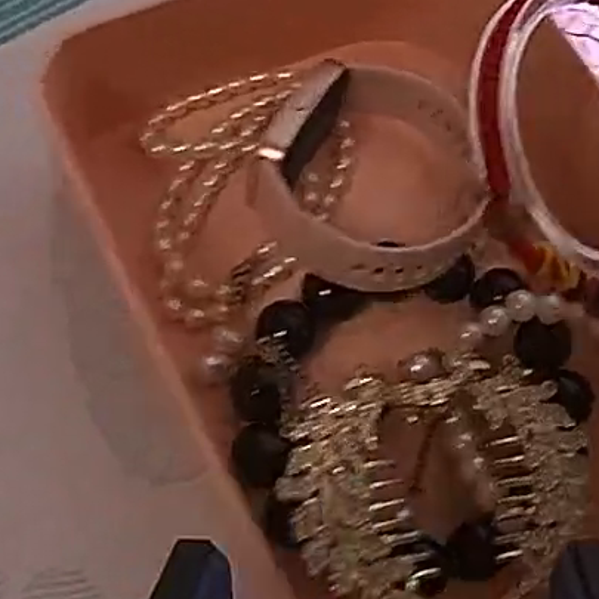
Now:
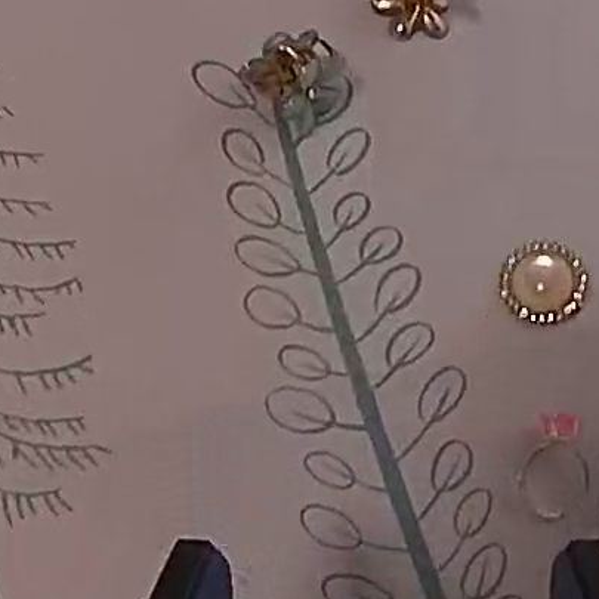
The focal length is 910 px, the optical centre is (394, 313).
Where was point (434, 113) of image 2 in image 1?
out of view
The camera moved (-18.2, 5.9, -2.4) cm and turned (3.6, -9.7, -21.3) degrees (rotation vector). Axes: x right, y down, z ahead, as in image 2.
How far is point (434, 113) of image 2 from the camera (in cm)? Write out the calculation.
Same point in image 1: out of view, so can't triangulate
Depth by eye: about 22.1 cm
